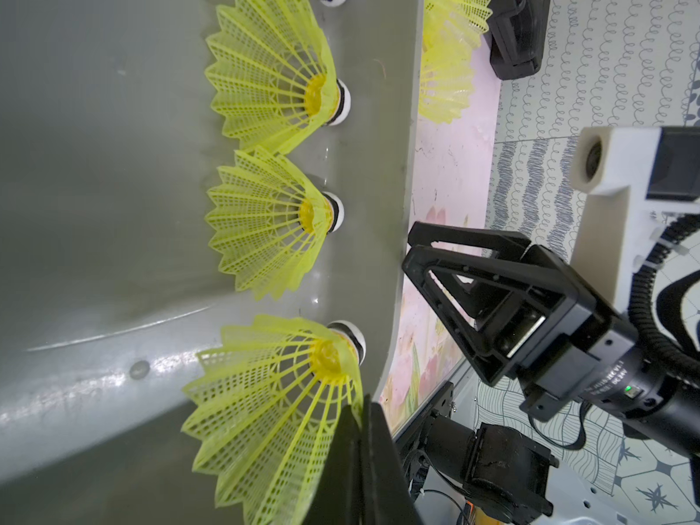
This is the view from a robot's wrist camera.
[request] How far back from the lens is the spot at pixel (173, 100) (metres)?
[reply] It's 0.127 m away.
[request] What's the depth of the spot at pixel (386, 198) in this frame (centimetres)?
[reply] Roughly 18.5 cm from the viewpoint.
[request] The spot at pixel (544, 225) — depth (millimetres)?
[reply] About 564 mm.
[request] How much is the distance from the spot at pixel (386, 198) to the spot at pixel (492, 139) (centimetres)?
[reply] Just about 43.9 cm.
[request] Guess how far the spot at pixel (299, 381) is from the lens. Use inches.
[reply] That's 4.7 in.
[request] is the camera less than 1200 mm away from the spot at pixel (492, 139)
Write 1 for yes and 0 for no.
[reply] 1
